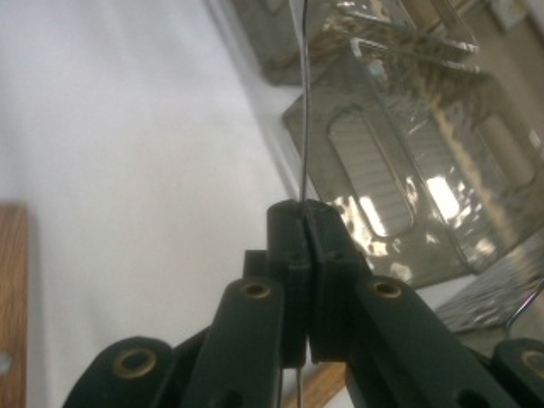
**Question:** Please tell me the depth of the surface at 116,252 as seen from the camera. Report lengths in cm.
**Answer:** 16.5 centimetres

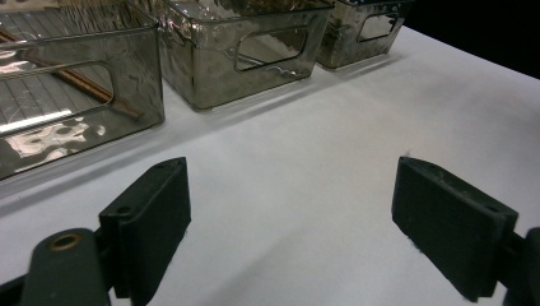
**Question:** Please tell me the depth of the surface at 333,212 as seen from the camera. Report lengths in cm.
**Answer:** 18.2 centimetres

